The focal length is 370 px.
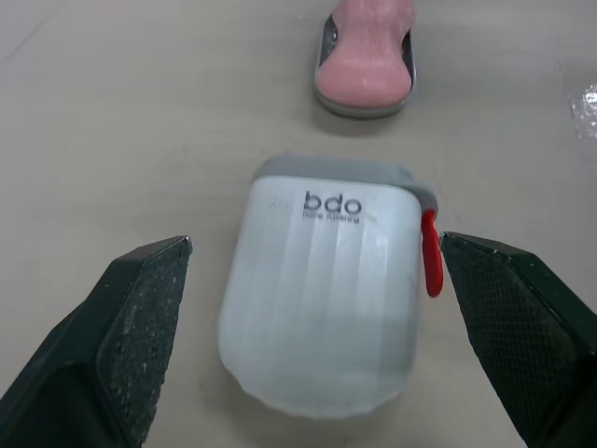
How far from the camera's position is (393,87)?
0.180 m

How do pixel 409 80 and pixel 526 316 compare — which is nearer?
pixel 526 316

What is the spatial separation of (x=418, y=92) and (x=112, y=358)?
202 millimetres

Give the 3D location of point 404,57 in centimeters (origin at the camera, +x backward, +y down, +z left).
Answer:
(-20.5, -9.3, -5.8)

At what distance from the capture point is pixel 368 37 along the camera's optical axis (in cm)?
18.8

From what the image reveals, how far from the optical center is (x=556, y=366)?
0.199ft

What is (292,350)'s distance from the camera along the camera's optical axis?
10.3 centimetres

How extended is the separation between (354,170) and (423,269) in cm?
4.8

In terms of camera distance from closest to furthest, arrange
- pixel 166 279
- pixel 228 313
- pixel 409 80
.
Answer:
pixel 166 279, pixel 228 313, pixel 409 80

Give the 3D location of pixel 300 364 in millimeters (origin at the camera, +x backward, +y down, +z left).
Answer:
(-101, 39, 0)

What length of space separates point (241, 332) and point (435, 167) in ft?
0.409

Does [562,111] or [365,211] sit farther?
[562,111]

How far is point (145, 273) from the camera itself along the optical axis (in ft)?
0.235

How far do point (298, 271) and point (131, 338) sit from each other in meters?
0.057

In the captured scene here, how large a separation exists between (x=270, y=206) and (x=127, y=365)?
72mm

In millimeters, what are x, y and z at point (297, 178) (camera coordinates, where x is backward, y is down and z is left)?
(-129, -16, 1)

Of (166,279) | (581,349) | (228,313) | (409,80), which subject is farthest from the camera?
(409,80)

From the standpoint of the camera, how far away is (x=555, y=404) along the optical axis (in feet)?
0.202

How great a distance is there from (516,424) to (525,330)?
0.020 m

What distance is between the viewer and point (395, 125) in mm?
195

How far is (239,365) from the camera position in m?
0.104

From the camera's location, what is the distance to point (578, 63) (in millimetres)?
208

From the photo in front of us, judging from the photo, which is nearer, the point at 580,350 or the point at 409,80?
the point at 580,350
